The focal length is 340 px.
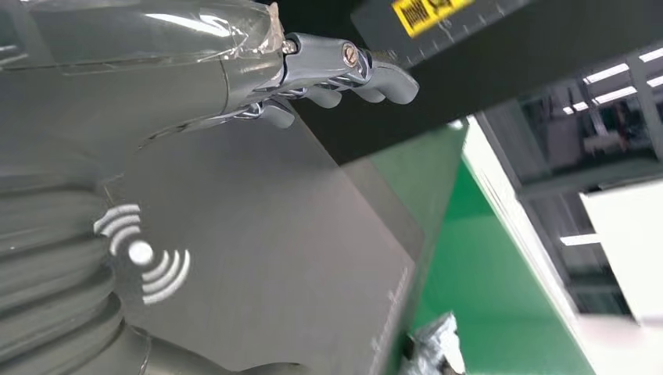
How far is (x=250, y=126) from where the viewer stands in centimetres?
23.8
